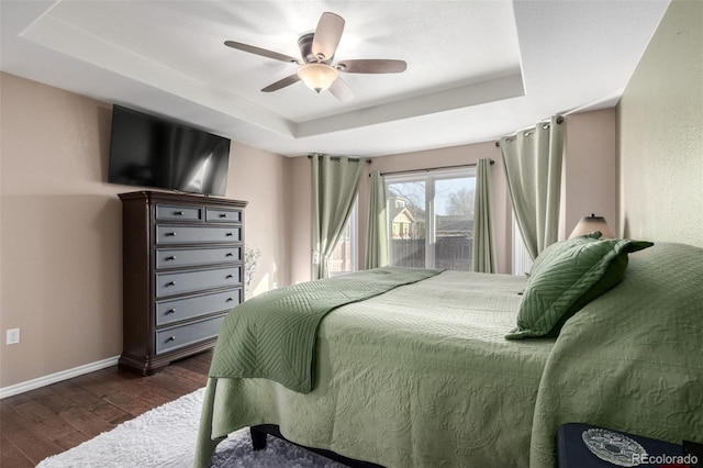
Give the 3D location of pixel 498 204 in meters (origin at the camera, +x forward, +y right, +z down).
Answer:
(4.24, 1.85, -0.37)

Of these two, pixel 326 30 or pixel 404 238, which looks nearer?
pixel 326 30

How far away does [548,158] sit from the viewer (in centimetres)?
346

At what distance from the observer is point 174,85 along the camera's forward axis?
114 inches

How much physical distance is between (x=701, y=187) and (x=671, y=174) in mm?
375

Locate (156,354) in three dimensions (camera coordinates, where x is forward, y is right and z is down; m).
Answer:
(2.89, -1.68, 1.04)

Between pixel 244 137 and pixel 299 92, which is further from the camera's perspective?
pixel 244 137

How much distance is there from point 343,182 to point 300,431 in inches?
156

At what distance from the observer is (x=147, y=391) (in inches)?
99.7

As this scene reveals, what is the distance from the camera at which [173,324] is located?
3.04m

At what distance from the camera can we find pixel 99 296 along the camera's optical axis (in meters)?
3.02

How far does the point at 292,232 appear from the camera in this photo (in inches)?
213

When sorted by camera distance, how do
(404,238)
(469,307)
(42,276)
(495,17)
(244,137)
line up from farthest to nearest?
(404,238), (244,137), (42,276), (495,17), (469,307)

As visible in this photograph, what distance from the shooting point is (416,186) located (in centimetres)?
490

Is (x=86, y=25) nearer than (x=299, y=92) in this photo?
Yes

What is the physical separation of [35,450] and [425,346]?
2.23 meters

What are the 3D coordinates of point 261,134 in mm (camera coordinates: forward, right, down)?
(4059, -1083, -1203)

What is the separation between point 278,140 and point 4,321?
3.05 m

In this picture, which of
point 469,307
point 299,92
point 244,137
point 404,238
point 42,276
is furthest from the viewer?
point 404,238

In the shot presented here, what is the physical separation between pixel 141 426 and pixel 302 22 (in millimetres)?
2753

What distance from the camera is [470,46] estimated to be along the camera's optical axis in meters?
2.49

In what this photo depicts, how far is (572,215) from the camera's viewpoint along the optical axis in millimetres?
3234

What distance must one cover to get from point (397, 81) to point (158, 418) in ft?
10.5
